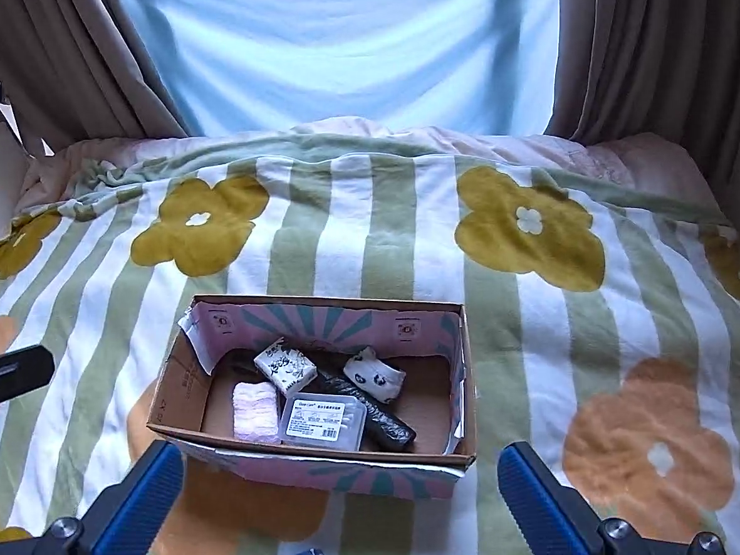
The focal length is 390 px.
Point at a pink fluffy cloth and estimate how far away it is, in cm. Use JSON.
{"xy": [255, 411], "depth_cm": 41.6}
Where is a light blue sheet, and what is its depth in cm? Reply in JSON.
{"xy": [337, 22], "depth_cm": 73.8}
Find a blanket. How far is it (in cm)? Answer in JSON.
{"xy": [400, 223], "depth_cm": 57.0}
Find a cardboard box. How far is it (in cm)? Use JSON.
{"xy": [312, 474], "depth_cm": 35.2}
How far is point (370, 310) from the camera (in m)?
0.407
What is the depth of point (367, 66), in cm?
83.2
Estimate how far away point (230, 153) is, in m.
0.714
